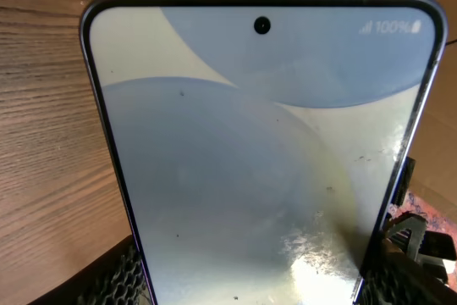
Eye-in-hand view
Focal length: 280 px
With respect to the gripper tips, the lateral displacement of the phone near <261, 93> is 0.5 centimeters to the right.
